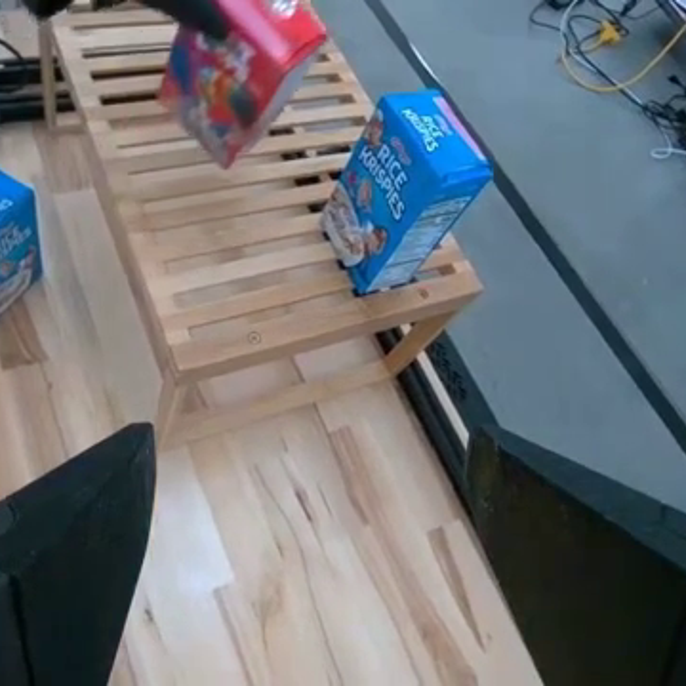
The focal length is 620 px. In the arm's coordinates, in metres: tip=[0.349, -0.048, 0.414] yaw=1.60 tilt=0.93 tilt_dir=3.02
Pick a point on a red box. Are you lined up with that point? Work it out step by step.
Red box: pixel (241, 69)
Where the gripper would land if lowered vertically: (159, 662)
Offset right in the picture ≈ 0.003 m
Offset up in the picture ≈ 0.289 m
Picture right, in the arm's axes = (cos(yaw), sin(yaw)) = (cos(1.60), sin(1.60)) = (-0.029, 1.000)
Picture up, in the arm's axes = (-sin(yaw), cos(yaw)) = (-1.000, -0.029)
Move = offset right × picture right + offset up × picture up = 0.003 × (-0.029, 1.000) + 0.289 × (-1.000, -0.029) = (-0.289, -0.005) m
New position = tip + move = (0.349, -0.048) + (-0.289, -0.005) = (0.060, -0.053) m
Length of the move = √((-0.289)² + (-0.005)²) = 0.289 m
Lined up (within 0.02 m)? 0.289 ≥ 0.02, so no
